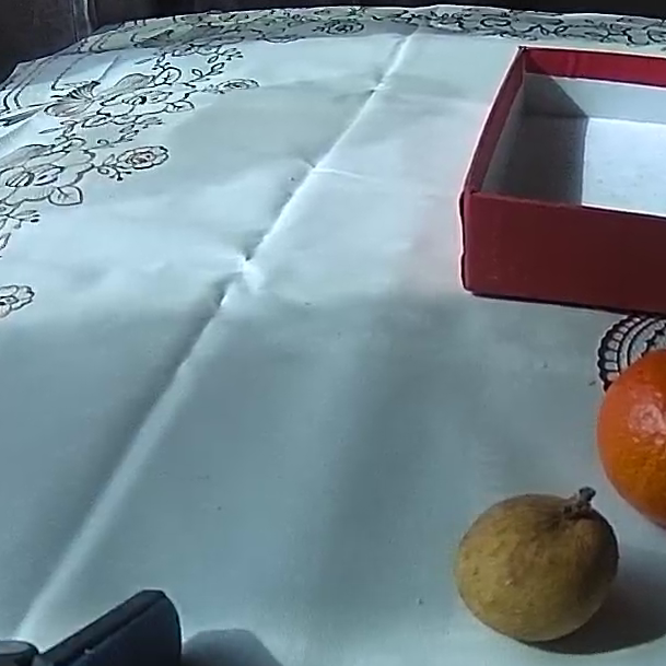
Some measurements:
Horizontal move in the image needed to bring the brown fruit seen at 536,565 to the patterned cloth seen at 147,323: left.
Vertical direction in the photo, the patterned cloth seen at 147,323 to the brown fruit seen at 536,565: down.
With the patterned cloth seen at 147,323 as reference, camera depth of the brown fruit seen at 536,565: closer.
